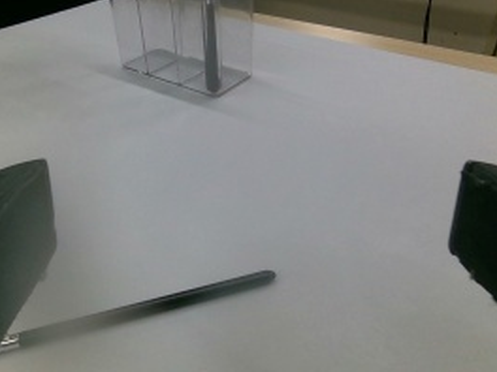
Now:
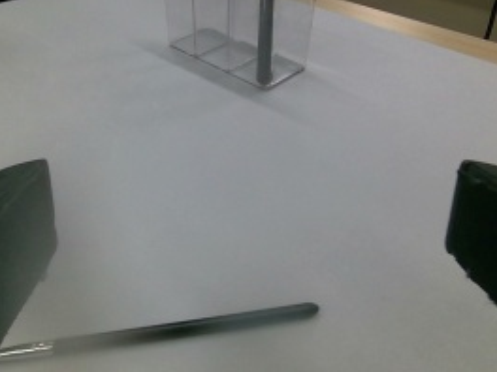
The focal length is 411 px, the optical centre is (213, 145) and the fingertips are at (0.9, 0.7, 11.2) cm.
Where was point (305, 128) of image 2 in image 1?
[256, 126]
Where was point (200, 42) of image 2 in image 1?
[151, 61]
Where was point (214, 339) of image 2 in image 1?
[185, 312]
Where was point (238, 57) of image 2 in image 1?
[187, 71]
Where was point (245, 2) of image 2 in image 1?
[189, 20]
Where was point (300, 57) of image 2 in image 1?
[245, 66]
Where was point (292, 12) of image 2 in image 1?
[233, 23]
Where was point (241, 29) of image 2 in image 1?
[189, 47]
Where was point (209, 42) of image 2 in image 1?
[160, 60]
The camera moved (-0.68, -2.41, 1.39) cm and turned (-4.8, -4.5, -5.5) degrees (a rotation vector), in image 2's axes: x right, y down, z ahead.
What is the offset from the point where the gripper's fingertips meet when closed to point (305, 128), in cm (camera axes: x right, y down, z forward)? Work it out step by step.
Same point in image 1: (256, 126)
Lens distortion: small
Without the rotation = (256, 126) rotated by (4.8, 4.5, 5.5) degrees = (293, 97)
Parallax in y = 97 − 128 = -31 px
Pixels from centre = 97 − 145 = -48 px
Depth = (focal length × move down − pixels from centre × move ahead) ÷ parallax = (411 × (-2.41) − (-48) × 1.39) ÷ (-31) = (-990.51 − (-66.72)) ÷ (-31) = -923.79 ÷ (-31) = 29.8 cm
Right of the camera = (x − centre x) × depth ÷ focal length = (305 − 213) × 29.8 ÷ 411 = 6.7 cm
Down from the camera = (y − centre y) × depth ÷ focal length = (128 − 145) × 29.8 ÷ 411 = -1.2 cm
Offset = (right, down, depth) − fingertips = (6.7, -1.2, 29.8) − (0.9, 0.7, 11.2) = (5.8, -1.9, 18.6) cm
Between the fingers? no
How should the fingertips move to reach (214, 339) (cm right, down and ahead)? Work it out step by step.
Same point in image 1: (185, 312)
Lens distortion: small
Without the rotation = (185, 312) rotated by (4.8, 4.5, 5.5) degrees = (204, 271)
Parallax in y = 271 − 339 = -68 px
Pixels from centre = 271 − 145 = 126 px
Depth = (focal length × move down − pixels from centre × move ahead) ÷ parallax = (411 × (-2.41) − 126 × 1.39) ÷ (-68) = (-990.51 − 175.14) ÷ (-68) = -1165.65 ÷ (-68) = 17.1 cm
Right of the camera = (x − centre x) × depth ÷ focal length = (214 − 213) × 17.1 ÷ 411 = 0.0 cm
Down from the camera = (y − centre y) × depth ÷ focal length = (339 − 145) × 17.1 ÷ 411 = 8.1 cm
Offset = (right, down, depth) − fingertips = (0.0, 8.1, 17.1) − (0.9, 0.7, 11.2) = (-0.9, 7.4, 5.9) cm
Between the fingers? no
